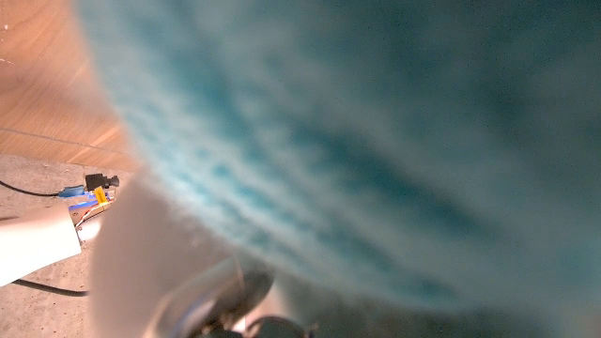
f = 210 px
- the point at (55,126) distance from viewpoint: 52.3 cm
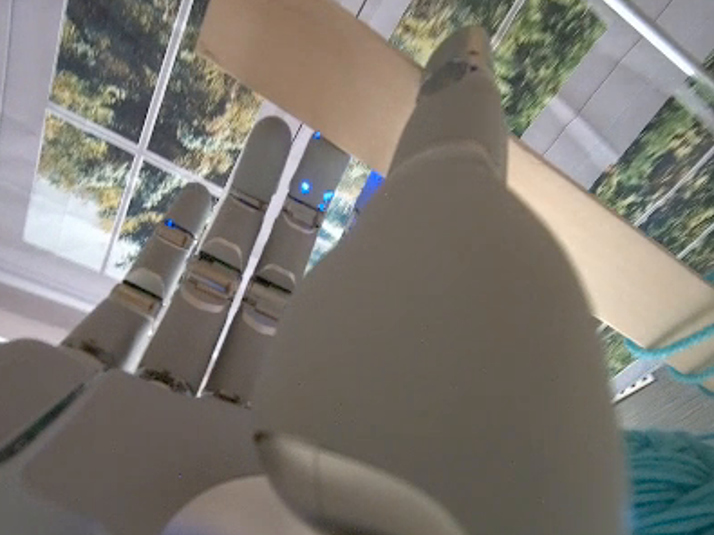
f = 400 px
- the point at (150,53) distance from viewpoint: 44.3 cm
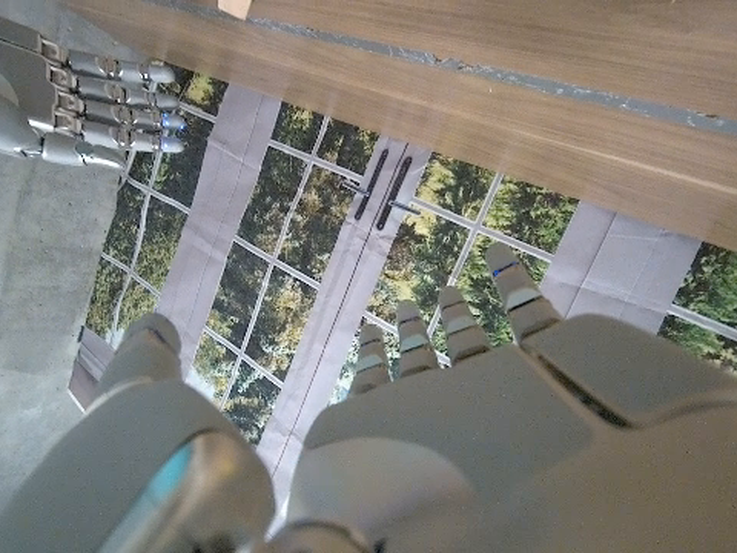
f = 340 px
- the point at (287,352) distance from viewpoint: 65.8 cm
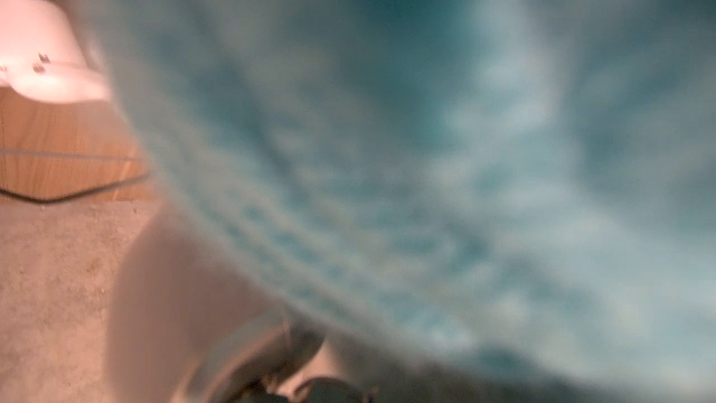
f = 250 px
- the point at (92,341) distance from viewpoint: 66.7 cm
